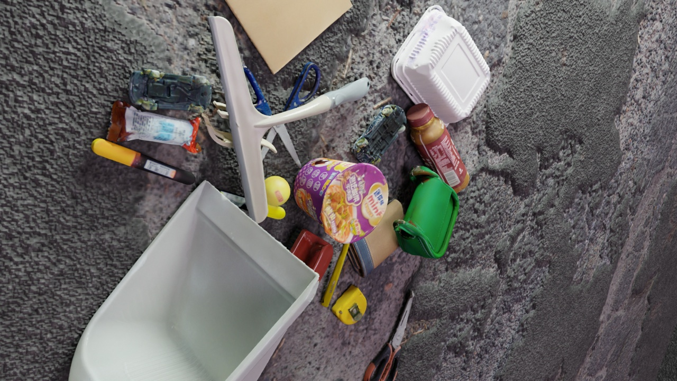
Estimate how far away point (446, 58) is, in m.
0.741
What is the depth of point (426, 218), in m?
0.765
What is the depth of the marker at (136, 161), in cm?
55.3
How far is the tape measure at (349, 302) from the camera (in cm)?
81.1
